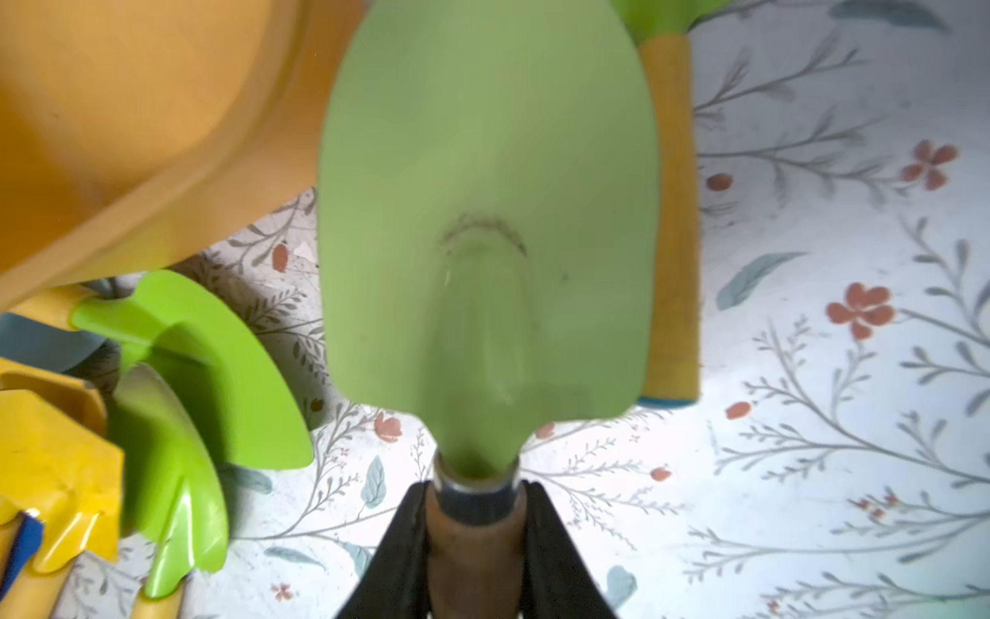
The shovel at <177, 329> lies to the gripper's left.
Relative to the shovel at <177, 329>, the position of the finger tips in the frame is lower.
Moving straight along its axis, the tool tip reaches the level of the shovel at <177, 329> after 6.8 centimeters.
